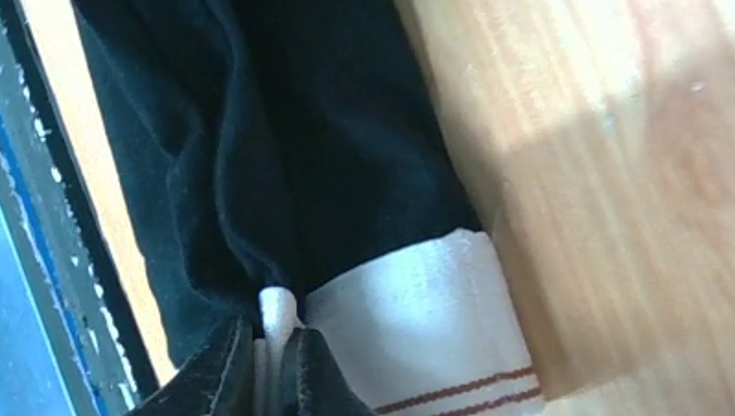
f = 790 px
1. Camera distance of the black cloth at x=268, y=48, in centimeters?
about 16.8 cm
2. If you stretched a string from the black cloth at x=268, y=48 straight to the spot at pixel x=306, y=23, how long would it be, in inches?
about 0.4 in
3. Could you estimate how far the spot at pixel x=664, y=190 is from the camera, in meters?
about 0.122 m
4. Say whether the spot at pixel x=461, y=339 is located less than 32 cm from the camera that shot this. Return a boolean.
true
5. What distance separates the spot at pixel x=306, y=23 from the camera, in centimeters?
about 16.4 cm
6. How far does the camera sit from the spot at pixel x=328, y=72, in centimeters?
about 16.1 cm
